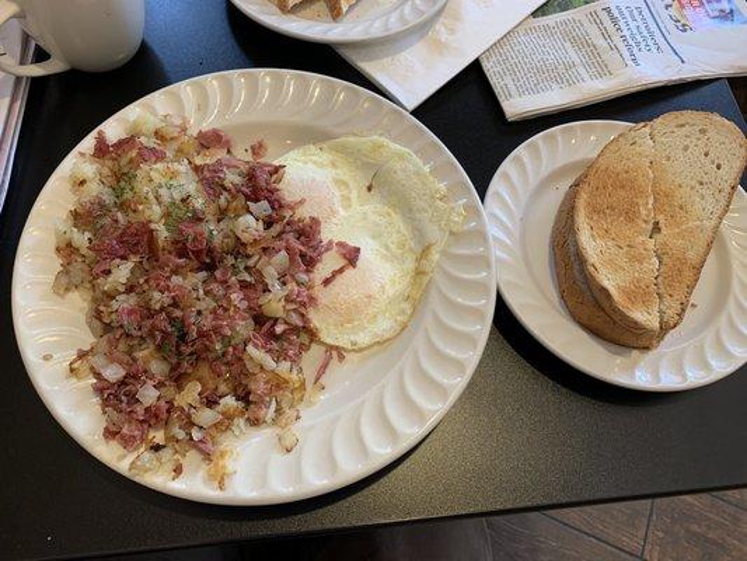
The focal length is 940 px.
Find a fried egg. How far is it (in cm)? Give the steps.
Position in the image: (373, 223)
Opposite edges: (362, 139), (379, 341)
Size in pixels = √((379 − 362)² + (341 − 139)²) = 203 px
Actual size ≈ 11.8 cm
Depth = focal length × actual size ÷ size in pixels = 940 × 11.8 ÷ 203 = 54.6 cm
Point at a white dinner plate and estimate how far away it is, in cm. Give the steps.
Position in the image: (356, 386)
Opposite edges: (16, 260), (487, 335)
Size in pixels = √((487 − 16)² + (335 − 260)²) = 477 px
Actual size ≈ 25.7 cm
Depth = focal length × actual size ÷ size in pixels = 940 × 25.7 ÷ 477 = 50.6 cm
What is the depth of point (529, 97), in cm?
63.0
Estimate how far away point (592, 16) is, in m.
0.680
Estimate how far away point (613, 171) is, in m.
0.571
